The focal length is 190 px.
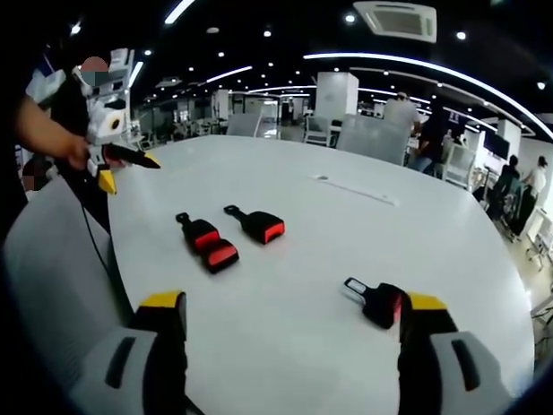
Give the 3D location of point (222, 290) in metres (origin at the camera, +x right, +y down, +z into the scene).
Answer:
(-0.071, 0.108, 0.224)

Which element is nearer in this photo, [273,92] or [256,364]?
[256,364]

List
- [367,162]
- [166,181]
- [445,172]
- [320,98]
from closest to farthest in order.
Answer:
1. [166,181]
2. [367,162]
3. [445,172]
4. [320,98]

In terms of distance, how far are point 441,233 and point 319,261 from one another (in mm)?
345

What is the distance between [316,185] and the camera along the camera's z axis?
1.812 ft

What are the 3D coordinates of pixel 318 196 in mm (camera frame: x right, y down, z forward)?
(109, -28, 483)

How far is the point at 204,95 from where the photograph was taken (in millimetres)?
5634

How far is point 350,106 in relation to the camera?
13.973 ft

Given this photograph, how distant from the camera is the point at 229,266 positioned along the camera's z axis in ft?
0.862

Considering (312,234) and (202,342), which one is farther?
(312,234)

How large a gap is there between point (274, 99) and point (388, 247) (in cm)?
688.5

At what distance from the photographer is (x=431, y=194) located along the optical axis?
0.558 metres

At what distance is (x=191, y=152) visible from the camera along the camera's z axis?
100.2cm

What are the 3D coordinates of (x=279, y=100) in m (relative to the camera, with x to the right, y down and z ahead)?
(0.058, -3.758, 5.932)

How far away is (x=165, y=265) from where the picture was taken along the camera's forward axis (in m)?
0.252

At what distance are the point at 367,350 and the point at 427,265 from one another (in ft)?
0.681

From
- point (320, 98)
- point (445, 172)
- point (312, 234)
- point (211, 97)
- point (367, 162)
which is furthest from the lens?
point (211, 97)

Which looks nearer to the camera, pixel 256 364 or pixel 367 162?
pixel 256 364

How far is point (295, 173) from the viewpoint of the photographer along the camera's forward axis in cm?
65.2

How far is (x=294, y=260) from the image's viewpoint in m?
0.279

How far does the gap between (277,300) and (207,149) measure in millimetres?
1052

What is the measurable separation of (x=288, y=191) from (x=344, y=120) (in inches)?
35.17

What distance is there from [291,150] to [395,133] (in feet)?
2.129
